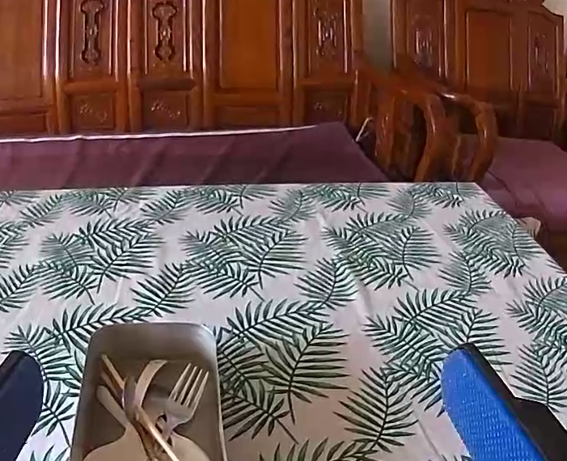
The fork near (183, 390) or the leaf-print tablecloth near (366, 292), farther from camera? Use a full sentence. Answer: Of the fork near (183, 390) and the leaf-print tablecloth near (366, 292), the one with the larger depth is the leaf-print tablecloth.
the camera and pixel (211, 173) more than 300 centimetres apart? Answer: no
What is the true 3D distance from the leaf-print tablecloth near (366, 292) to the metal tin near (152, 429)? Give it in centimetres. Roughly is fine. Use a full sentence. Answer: The direct distance between the leaf-print tablecloth near (366, 292) and the metal tin near (152, 429) works out to 34 centimetres.
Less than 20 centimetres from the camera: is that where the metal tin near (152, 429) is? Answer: no
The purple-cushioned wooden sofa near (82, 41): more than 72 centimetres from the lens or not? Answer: yes
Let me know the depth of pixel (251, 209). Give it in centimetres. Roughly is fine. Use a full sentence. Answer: Pixel (251, 209) lies at roughly 80 centimetres from the camera.
